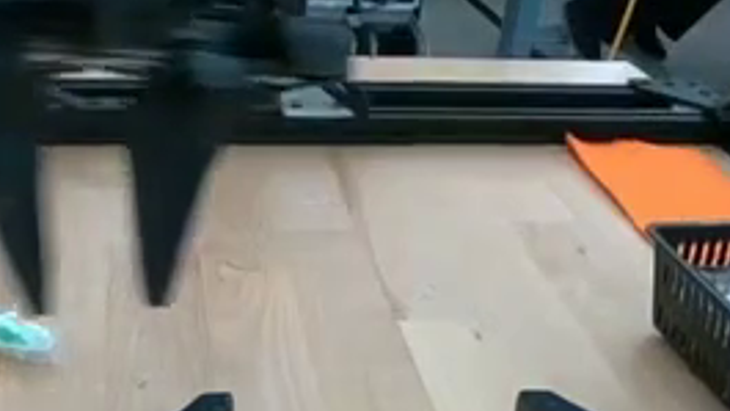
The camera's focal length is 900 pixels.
> Quick one: depth of the point at (411,161) in cm?
61.0 cm.
> Quick one: depth of the point at (1,131) in cm?
24.5 cm.
> Quick one: depth of the point at (433,188) in cm?
57.5 cm.
> Quick one: depth of the point at (458,219) in cm?
54.1 cm.
